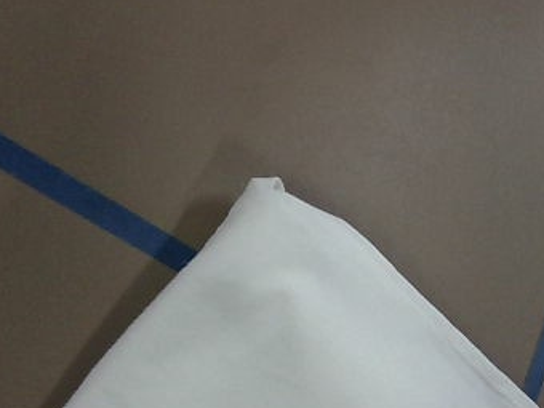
camera to the spot at pixel (359, 180) distance pls
In centimetres, please.
=> 30.6 cm
camera to the spot at pixel (167, 60) distance pls
In centimetres, please.
=> 28.0 cm
camera to the spot at pixel (260, 130) distance pls
In centimetres, please.
=> 29.2 cm
camera to the spot at pixel (5, 247) distance pls
In centimetres, please.
=> 25.2 cm
camera to the spot at pixel (72, 402) distance pls
In centimetres, please.
=> 24.9 cm
camera to the spot at pixel (236, 376) distance pls
In centimetres, please.
=> 26.9 cm
Looking at this photo, what's the depth of the spot at pixel (285, 328), in centimetres?
=> 27.5 cm
The spot at pixel (359, 180) and the spot at pixel (236, 376): distance, in centimetres?
=> 9.5 cm
